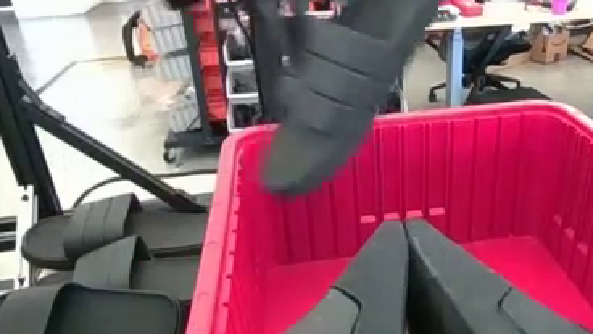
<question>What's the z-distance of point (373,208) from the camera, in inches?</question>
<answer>Maybe 27.2 in.</answer>
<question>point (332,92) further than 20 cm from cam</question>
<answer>Yep</answer>
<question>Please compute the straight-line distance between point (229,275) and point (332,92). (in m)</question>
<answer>Roughly 0.167 m in a straight line.</answer>
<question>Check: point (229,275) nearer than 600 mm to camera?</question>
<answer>Yep</answer>
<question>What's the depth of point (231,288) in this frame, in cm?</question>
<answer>Roughly 41.3 cm.</answer>
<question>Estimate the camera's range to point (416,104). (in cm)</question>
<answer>322.2 cm or so.</answer>
